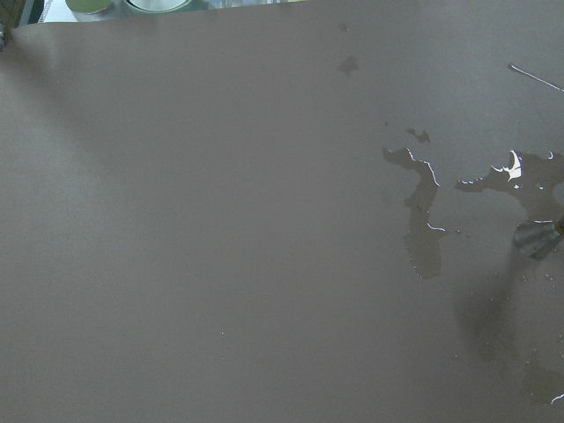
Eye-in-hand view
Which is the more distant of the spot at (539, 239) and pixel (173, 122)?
Pixel (173, 122).
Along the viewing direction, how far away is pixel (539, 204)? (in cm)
46.0 centimeters.
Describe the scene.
A plain grey-brown surface fills most of the view, with irregular puddles and droplets of liquid on the right side. A dark, fan-shaped object reaches in from the right edge, and a thin, light-coloured line or stick lies near the upper right. Along the top edge, parts of some round items, one of them greenish, are partly visible.
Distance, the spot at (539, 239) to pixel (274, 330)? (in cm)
29.2 centimeters.
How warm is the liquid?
Can't tell from the photo
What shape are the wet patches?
Irregular, with uneven edges
